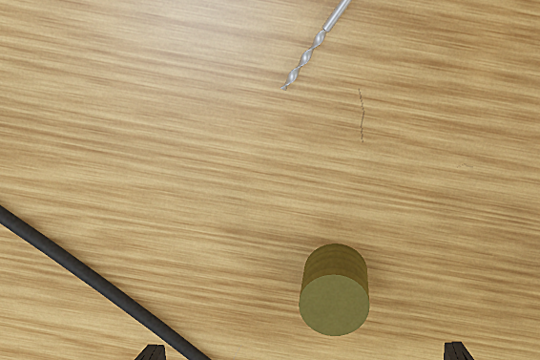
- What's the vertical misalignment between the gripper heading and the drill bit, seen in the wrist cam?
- 100 mm up
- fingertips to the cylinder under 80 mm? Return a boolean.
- True
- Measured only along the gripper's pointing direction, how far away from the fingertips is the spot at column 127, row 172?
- 64 mm
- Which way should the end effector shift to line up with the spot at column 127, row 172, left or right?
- Left
